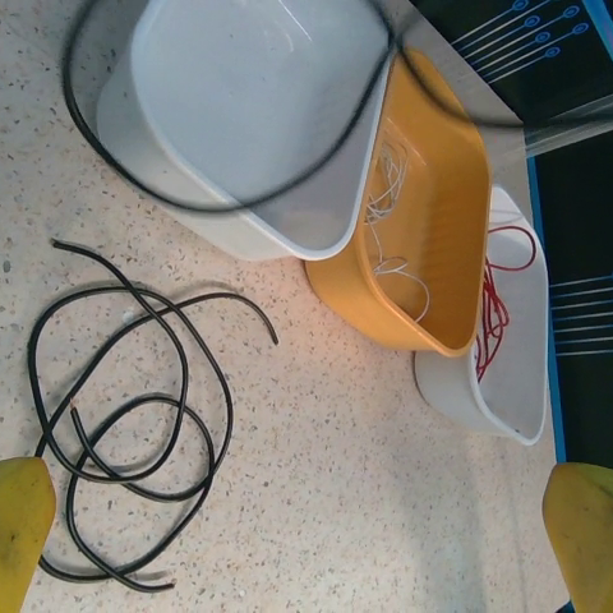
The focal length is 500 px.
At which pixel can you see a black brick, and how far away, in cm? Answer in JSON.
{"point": null, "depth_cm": null}
